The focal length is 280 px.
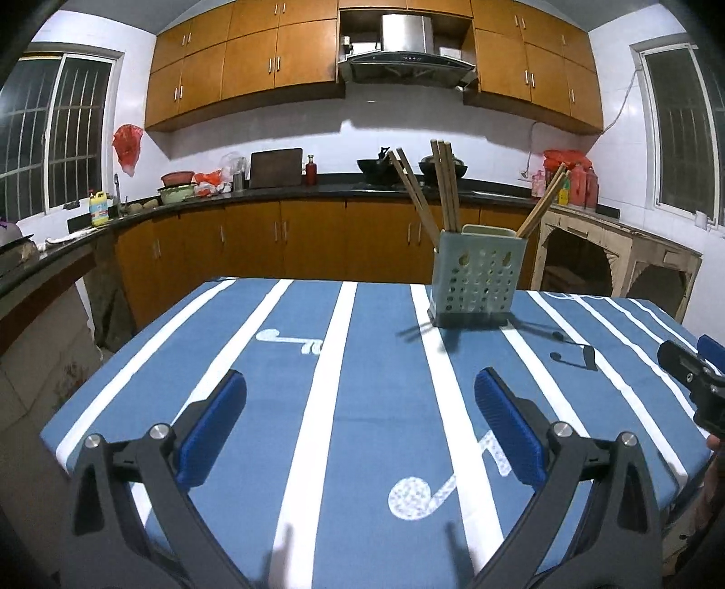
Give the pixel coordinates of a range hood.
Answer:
(403, 50)

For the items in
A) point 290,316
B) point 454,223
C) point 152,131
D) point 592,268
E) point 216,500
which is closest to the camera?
point 216,500

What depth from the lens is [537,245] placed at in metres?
1.430

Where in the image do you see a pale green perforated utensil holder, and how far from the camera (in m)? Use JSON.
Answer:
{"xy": [478, 280], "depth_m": 0.368}

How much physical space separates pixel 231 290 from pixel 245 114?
6.540ft

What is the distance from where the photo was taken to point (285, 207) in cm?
146.8

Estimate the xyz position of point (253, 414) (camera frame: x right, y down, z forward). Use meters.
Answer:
(-0.104, 0.114, 0.235)

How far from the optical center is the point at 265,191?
5.272ft

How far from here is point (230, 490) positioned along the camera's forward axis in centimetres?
15.6

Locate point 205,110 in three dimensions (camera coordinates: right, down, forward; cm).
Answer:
(-115.5, -136.7, 147.3)

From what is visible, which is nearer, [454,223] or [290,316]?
[454,223]

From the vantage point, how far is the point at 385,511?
0.154 meters

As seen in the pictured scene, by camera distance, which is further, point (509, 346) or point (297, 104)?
point (297, 104)

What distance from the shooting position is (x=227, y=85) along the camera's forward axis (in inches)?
52.14

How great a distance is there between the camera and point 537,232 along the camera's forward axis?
1.401 meters

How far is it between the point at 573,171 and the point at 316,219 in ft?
6.045

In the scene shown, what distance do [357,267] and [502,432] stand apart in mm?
1526

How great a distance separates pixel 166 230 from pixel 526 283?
2296mm

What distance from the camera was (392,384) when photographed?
0.285m
